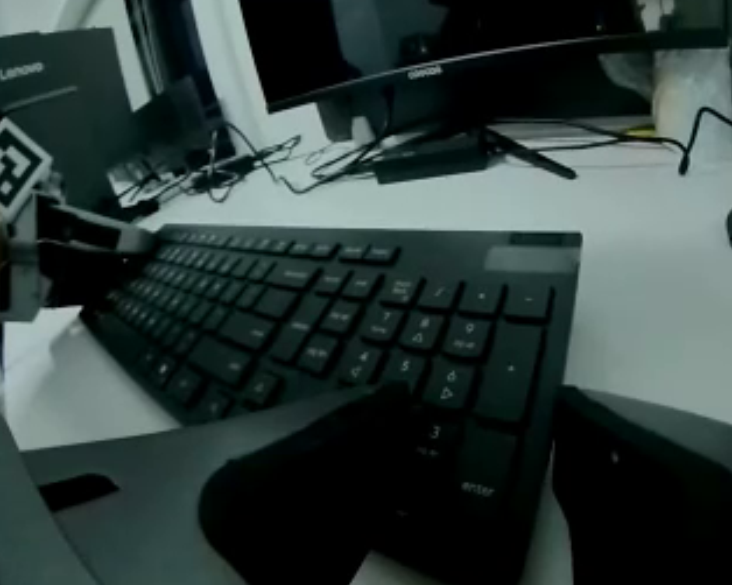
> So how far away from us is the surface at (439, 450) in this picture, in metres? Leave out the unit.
0.10
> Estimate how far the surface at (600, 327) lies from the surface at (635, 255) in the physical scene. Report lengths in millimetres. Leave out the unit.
62
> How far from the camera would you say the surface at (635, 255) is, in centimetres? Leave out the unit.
16
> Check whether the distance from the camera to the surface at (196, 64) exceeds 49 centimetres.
yes
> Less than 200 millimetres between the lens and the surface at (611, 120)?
no
